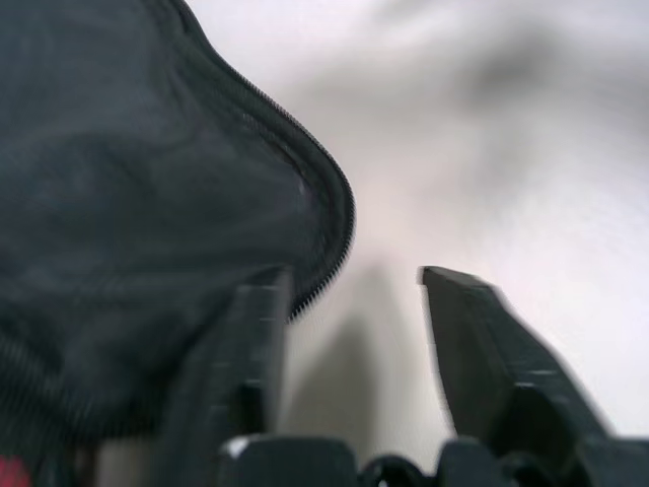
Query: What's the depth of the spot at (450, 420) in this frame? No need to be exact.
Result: Estimated at 7 cm.
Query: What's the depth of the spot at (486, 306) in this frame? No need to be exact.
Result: Estimated at 7 cm.
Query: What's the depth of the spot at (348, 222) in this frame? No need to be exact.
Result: Estimated at 11 cm.
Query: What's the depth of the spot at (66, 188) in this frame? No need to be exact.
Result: Estimated at 11 cm.
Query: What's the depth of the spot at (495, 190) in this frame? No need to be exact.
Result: Estimated at 15 cm.
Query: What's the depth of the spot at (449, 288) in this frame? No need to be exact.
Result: Estimated at 8 cm.
